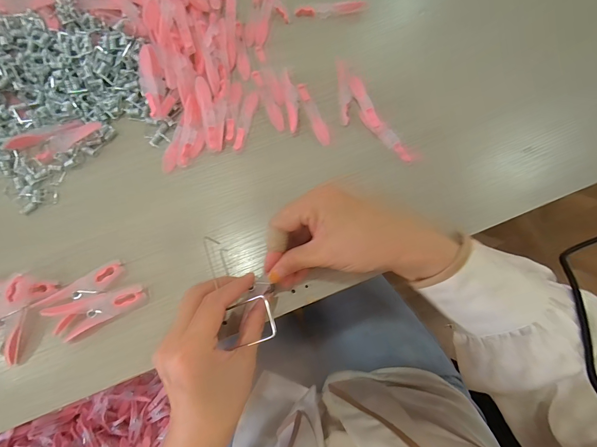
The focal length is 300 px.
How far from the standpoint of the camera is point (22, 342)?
0.27m

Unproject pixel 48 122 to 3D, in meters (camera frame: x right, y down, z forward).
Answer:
(-0.265, -0.107, 0.321)

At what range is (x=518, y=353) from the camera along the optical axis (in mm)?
240

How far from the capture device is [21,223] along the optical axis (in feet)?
1.00

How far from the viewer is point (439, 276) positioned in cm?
23.5

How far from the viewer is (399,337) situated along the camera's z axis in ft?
1.39

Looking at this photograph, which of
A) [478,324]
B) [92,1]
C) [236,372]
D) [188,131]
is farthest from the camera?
[92,1]

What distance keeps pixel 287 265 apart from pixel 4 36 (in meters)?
0.40

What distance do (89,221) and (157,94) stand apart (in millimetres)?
150

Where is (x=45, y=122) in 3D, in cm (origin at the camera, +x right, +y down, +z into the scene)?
(-26.8, -10.7, 32.1)

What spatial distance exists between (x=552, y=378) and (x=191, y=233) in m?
0.35

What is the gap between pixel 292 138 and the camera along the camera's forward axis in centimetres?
33.0

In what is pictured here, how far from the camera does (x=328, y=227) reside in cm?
23.5

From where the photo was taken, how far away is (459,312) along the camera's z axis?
25.0 centimetres

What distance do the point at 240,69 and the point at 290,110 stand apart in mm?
82

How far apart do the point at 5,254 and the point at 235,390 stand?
0.27 m

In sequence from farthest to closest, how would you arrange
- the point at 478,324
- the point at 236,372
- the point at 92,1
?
1. the point at 92,1
2. the point at 478,324
3. the point at 236,372

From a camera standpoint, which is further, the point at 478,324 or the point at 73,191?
the point at 73,191

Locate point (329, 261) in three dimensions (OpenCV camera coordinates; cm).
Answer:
(2.4, 3.0, 24.0)

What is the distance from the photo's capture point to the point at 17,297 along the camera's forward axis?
264 mm

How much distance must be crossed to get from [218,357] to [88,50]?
354 mm

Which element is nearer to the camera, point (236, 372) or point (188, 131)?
point (236, 372)

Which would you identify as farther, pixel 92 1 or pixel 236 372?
pixel 92 1
